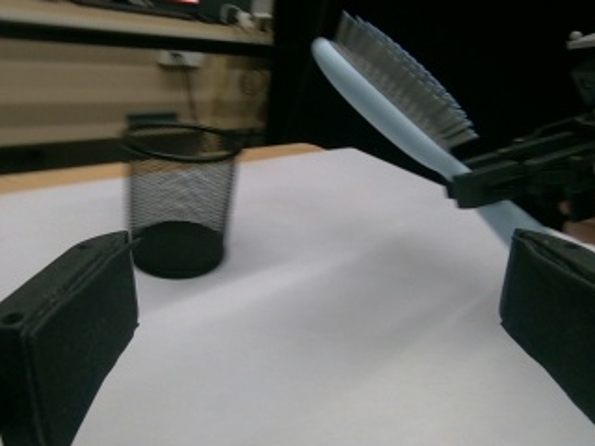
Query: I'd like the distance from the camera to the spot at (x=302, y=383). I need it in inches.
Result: 9.3
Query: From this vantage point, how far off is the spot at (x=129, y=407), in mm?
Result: 201
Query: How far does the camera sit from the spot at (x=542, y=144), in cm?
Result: 28.8
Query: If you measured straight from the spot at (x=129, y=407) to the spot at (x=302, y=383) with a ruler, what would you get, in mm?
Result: 95
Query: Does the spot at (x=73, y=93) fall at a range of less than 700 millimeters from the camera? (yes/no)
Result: no
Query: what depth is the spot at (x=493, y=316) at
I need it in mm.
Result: 331
